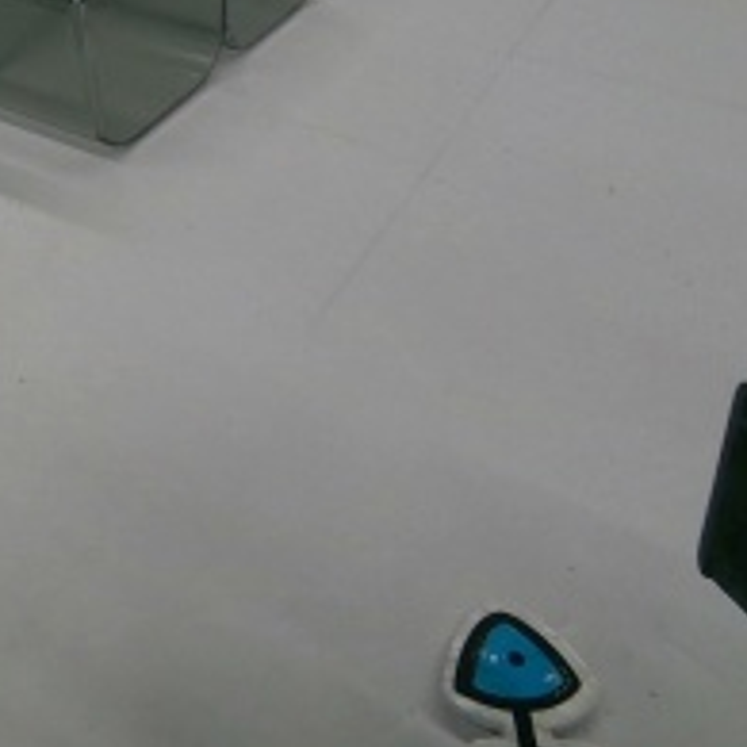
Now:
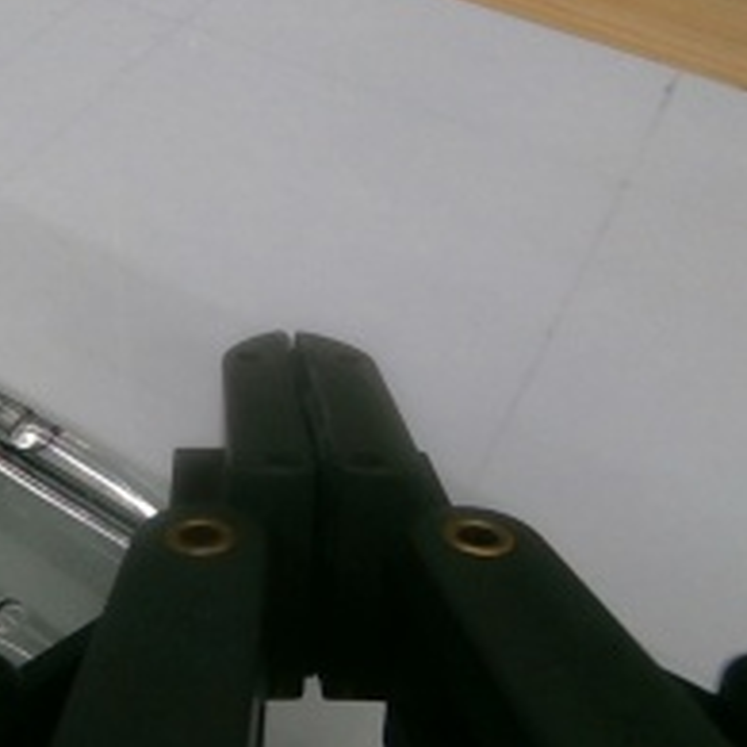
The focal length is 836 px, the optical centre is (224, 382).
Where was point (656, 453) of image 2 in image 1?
[626, 25]
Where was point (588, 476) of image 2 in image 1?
[587, 32]
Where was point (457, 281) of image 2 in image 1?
out of view
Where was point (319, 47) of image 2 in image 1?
out of view
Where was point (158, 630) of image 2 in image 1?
on the gripper
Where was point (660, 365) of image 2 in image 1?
out of view
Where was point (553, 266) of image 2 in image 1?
out of view
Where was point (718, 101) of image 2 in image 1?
out of view
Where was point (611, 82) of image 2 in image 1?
out of view
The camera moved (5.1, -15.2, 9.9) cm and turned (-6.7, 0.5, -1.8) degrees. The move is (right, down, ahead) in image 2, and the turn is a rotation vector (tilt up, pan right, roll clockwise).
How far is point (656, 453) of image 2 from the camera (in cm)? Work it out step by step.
Match in image 1: (626, 25)
Lens distortion: small
Without the rotation = (626, 25) rotated by (6.7, -0.5, 1.8) degrees = (654, -82)
Shift in y = -82 − 453 = -535 px
Pixels from centre = -82 − 382 = -464 px
Depth = (focal length × move down − pixels from centre × move ahead) / shift = (836 × (-15.2) − (-464) × 9.9) / (-535) = (-12707.2 − (-4593.6)) / (-535) = -8113.6 / (-535) = 15.2 cm
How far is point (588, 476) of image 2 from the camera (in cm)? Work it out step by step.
Match in image 1: (587, 32)
Lens distortion: small
Without the rotation = (587, 32) rotated by (6.7, -0.5, 1.8) degrees = (612, -75)
Shift in y = -75 − 476 = -551 px
Pixels from centre = -75 − 382 = -457 px
Depth = (focal length × move down − pixels from centre × move ahead) / shift = (836 × (-15.2) − (-457) × 9.9) / (-551) = (-12707.2 − (-4524.3)) / (-551) = -8182.9 / (-551) = 14.9 cm
